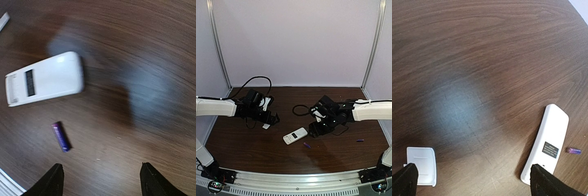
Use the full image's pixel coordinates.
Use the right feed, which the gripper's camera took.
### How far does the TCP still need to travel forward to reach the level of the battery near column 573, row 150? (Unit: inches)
about 3.4 inches

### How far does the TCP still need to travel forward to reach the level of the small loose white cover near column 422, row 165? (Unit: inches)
about 1.5 inches

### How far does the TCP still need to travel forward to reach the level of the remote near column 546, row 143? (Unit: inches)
about 3.0 inches

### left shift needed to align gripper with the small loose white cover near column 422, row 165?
yep

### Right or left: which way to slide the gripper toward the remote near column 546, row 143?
right

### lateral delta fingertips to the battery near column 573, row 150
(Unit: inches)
7.5 inches right

